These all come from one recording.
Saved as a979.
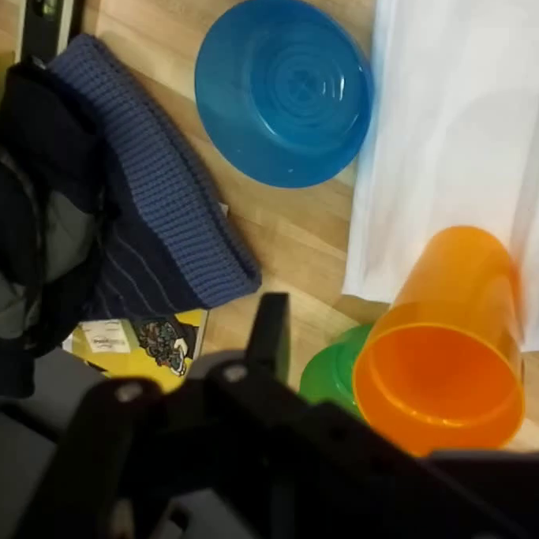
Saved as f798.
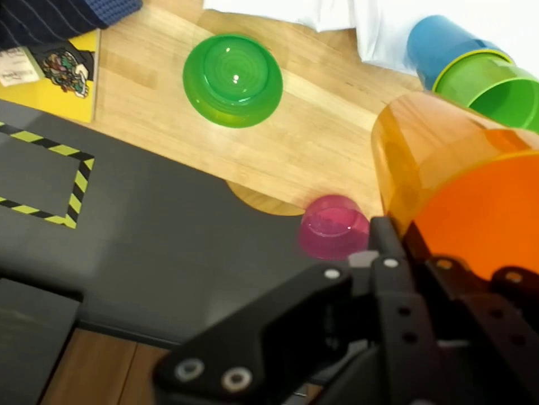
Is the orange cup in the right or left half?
Right
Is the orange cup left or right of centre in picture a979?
Right
